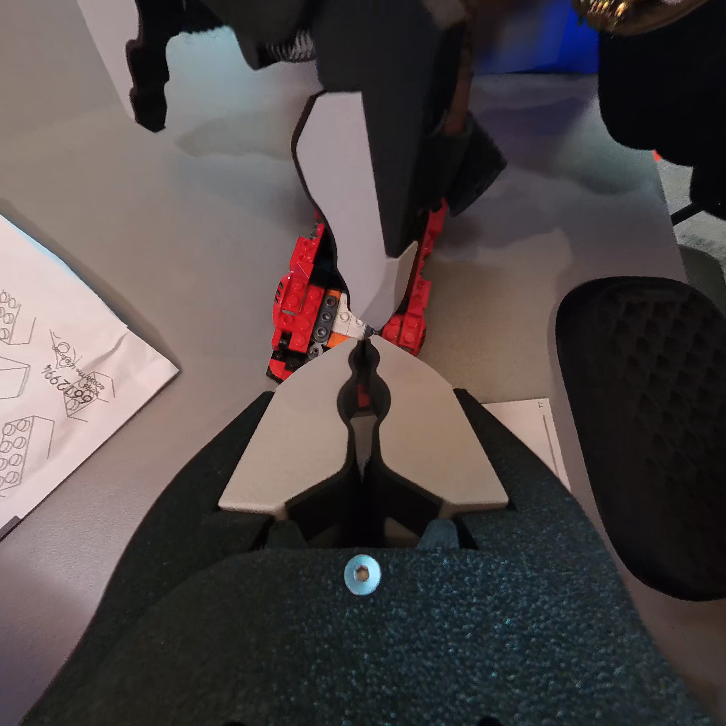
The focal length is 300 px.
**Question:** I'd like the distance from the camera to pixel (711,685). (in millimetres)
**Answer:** 159 millimetres.

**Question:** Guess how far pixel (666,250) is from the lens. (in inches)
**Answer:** 9.2 inches.

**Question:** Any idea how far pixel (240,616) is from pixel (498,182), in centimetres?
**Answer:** 26.0 centimetres.

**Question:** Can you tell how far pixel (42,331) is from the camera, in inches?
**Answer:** 5.0 inches.

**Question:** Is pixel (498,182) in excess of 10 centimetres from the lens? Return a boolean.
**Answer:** True

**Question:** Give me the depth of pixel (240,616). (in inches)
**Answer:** 1.8 inches.

